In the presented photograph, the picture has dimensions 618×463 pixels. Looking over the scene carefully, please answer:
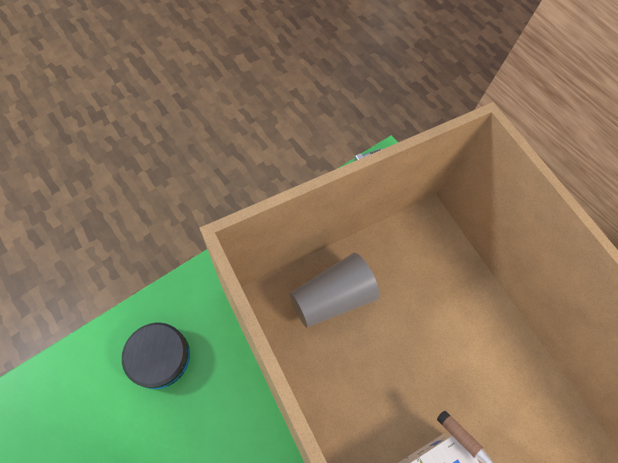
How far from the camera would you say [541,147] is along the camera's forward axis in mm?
955

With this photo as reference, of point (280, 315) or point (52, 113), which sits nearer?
point (280, 315)

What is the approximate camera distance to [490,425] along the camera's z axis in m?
0.617

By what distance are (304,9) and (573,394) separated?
2.104 metres

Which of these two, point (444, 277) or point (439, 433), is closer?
point (439, 433)

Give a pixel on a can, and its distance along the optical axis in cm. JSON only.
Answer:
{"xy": [155, 356], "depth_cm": 59.4}

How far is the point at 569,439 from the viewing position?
617 mm

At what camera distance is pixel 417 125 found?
197.0cm

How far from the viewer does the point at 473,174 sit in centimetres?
64.9

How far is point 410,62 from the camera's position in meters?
2.120

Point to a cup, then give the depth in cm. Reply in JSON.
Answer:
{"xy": [335, 291], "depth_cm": 60.8}

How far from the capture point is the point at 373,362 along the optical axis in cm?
64.1

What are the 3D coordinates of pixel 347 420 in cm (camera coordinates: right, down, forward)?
(5.2, 25.8, 60.7)

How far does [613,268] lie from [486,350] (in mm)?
225

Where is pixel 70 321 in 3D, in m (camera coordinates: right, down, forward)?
(-0.815, 0.308, 1.528)

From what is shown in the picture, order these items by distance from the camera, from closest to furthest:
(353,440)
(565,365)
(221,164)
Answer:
(353,440) < (565,365) < (221,164)

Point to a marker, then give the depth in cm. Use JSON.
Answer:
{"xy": [463, 437], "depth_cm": 53.1}

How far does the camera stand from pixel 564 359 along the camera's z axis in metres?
0.638

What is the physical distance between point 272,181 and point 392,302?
1.198 metres

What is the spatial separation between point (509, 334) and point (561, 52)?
52.3cm
